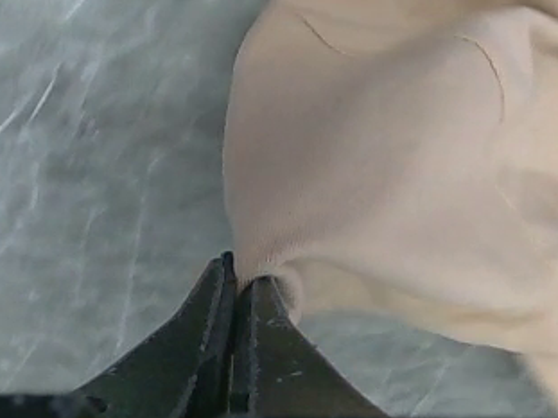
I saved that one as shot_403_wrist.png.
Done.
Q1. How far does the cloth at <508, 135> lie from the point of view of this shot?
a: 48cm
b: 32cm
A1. b

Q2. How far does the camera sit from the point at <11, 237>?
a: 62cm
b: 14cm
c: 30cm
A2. c

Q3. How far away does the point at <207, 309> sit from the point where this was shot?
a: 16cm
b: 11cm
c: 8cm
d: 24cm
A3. b

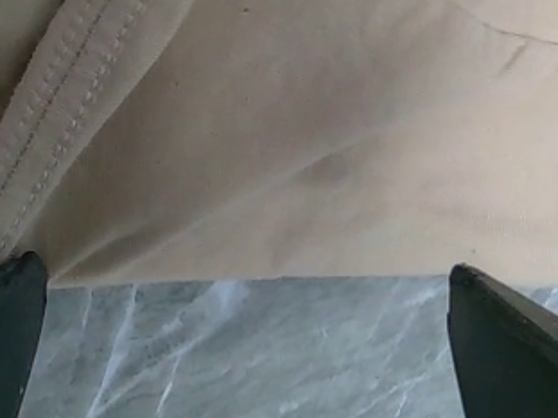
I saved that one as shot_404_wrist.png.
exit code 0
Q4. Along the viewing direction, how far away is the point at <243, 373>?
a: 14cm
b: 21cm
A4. b

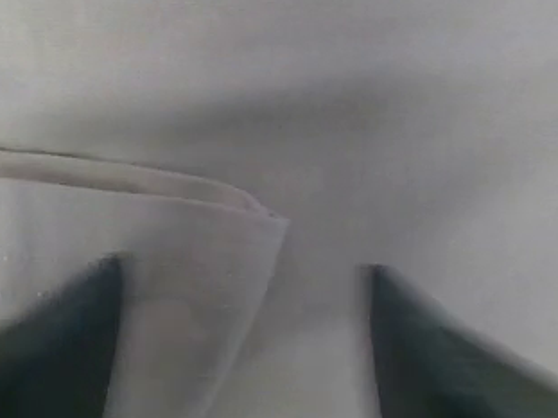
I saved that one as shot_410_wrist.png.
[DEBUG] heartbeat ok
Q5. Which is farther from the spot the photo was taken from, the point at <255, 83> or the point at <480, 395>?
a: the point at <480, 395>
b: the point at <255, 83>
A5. b

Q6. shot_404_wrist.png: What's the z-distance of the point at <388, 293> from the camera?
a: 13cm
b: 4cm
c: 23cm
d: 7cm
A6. c

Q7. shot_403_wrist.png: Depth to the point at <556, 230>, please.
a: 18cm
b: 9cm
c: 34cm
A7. c

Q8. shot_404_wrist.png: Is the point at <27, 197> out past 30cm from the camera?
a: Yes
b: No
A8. b

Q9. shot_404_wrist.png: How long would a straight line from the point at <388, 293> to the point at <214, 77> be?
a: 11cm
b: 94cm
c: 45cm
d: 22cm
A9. a

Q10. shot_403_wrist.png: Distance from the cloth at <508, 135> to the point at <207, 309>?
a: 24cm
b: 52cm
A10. a

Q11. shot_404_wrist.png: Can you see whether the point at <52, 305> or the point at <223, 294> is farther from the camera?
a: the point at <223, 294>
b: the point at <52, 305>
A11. a

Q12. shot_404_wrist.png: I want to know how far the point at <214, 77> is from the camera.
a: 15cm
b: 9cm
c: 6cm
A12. a

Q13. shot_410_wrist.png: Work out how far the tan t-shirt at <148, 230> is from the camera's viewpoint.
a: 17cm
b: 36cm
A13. a

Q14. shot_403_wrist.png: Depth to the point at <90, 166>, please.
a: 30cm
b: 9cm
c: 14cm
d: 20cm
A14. a

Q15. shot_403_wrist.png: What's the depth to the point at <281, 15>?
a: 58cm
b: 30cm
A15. b

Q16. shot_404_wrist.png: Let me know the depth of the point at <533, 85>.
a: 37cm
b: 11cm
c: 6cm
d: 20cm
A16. d

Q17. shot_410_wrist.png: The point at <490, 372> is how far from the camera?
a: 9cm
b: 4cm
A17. a

